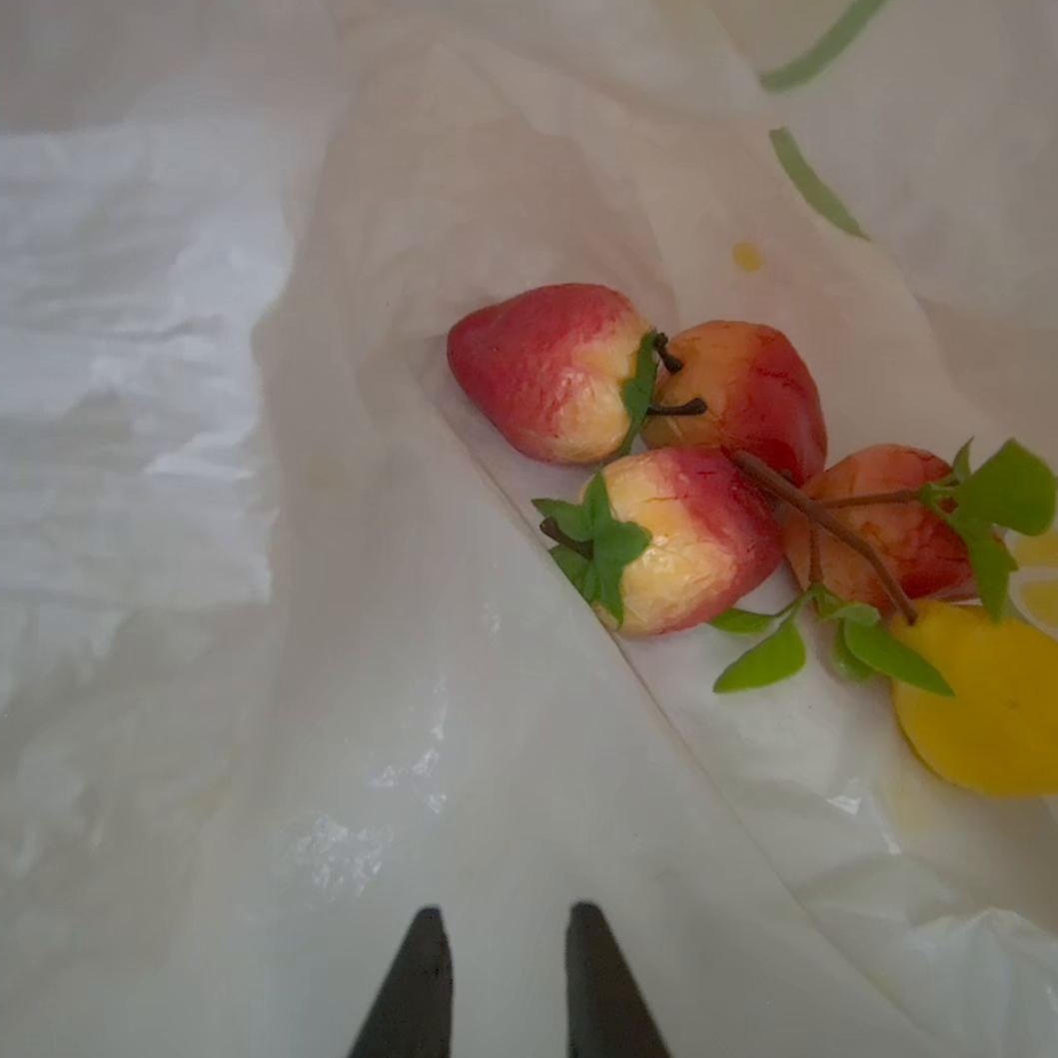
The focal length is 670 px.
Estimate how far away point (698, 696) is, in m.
0.213
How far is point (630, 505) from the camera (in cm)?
19.8
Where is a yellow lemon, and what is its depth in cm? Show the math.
Position in the image: (1017, 736)
Edges: (1001, 620), (1001, 795)
Span in the image = 795 − 620 = 175 px
Real span ≈ 5.1 cm
Distance = focal length × real span ÷ span in the image = 670 × 5.1 ÷ 175 = 19.5 cm
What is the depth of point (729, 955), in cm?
18.3
